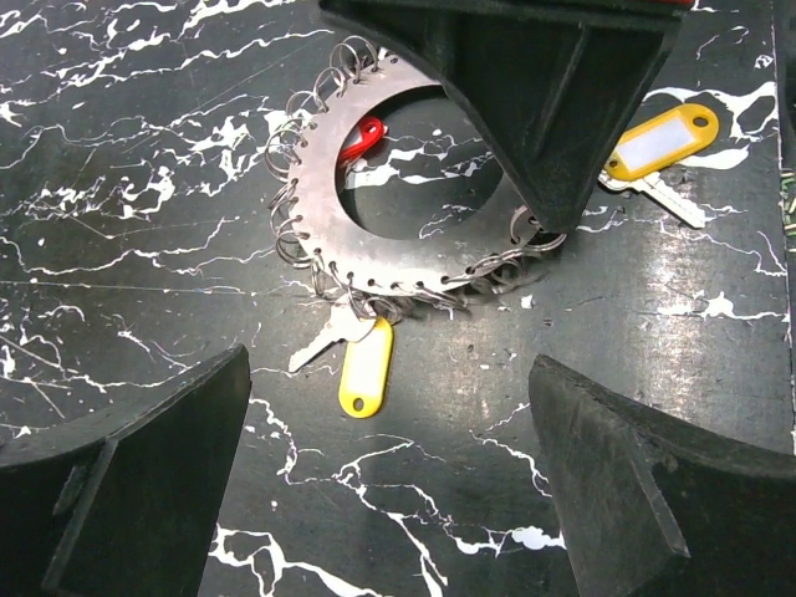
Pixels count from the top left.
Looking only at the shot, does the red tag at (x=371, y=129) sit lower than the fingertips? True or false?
False.
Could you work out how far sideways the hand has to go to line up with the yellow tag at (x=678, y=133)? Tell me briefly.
Something like 12.5 centimeters right.
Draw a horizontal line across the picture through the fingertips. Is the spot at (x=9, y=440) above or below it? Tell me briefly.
In the picture, the spot at (x=9, y=440) is below the fingertips.
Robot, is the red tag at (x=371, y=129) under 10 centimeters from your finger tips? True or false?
false
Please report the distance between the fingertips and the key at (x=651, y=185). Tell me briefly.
Approximately 14.5 centimeters.
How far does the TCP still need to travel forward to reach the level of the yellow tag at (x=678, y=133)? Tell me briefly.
It's 10.8 centimeters.
